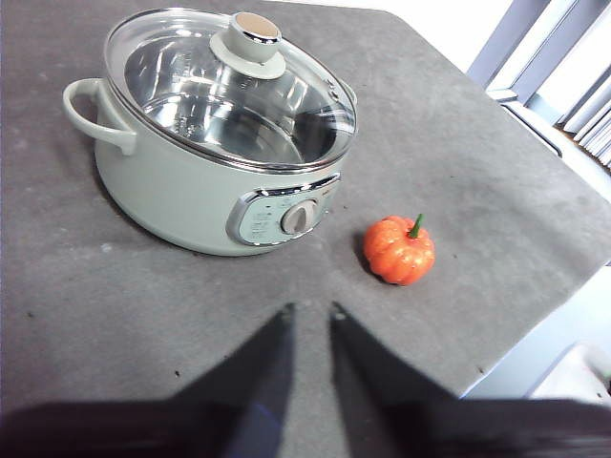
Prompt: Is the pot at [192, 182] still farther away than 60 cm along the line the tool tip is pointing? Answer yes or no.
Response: No

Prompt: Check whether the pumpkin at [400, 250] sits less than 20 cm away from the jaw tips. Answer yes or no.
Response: No

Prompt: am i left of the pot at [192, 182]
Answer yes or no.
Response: No

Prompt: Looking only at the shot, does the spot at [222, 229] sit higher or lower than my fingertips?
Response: Higher

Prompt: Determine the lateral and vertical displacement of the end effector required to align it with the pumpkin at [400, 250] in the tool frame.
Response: Right 9.8 cm / down 11.9 cm

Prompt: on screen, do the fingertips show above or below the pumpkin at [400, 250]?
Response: Below

